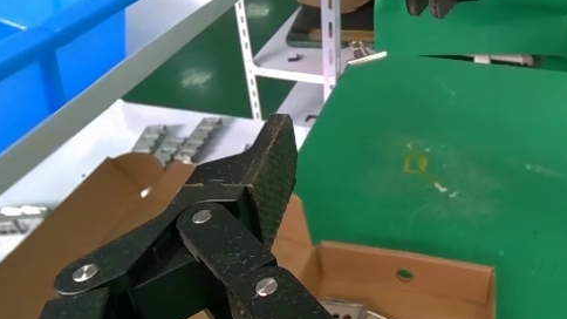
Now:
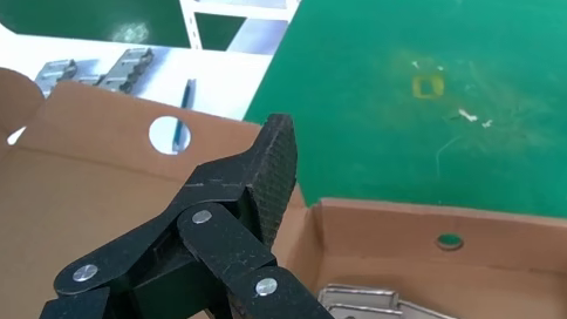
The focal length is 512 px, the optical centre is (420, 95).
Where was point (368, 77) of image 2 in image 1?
[373, 155]
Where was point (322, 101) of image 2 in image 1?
[338, 172]
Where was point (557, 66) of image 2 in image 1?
[517, 151]
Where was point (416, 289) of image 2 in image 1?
[380, 305]
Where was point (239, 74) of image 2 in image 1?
hidden
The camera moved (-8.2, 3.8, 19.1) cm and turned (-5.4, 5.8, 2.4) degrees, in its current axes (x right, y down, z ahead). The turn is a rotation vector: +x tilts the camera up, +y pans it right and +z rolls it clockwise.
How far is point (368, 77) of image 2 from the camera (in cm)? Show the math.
In image 1: (373, 155)
Lens distortion: small
Corrected for the turn = (373, 155) rotated by (5.4, -5.8, -2.4) degrees = (322, 110)
Shift in x = 322 - 368 = -46 px
Pixels from centre = 322 - 420 = -98 px
Depth = (focal length * move right - pixels from centre * move ahead) / shift = (512 * (-8.2) - (-98) * 19.1) / (-46) = (-4198.4 - (-1871.8)) / (-46) = -2326.6 / (-46) = 50.6 cm
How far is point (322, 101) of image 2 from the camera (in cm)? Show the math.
In image 1: (338, 172)
Lens distortion: small
Corrected for the turn = (338, 172) rotated by (5.4, -5.8, -2.4) degrees = (287, 129)
Shift in x = 287 - 322 = -35 px
Pixels from centre = 287 - 420 = -133 px
Depth = (focal length * move right - pixels from centre * move ahead) / shift = (512 * (-8.2) - (-133) * 19.1) / (-35) = (-4198.4 - (-2540.3)) / (-35) = -1658.1 / (-35) = 47.4 cm
